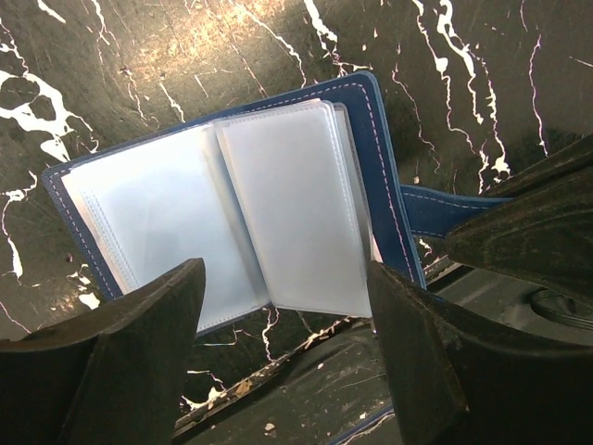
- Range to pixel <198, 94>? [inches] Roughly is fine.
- 6 inches
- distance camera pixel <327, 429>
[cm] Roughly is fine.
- 24 centimeters
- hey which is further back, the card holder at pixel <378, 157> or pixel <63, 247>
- Pixel <63, 247>
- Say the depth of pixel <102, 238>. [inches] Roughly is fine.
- 6 inches
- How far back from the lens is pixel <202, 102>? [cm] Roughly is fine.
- 16 centimeters
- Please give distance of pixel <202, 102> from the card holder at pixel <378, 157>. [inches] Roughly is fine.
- 3 inches
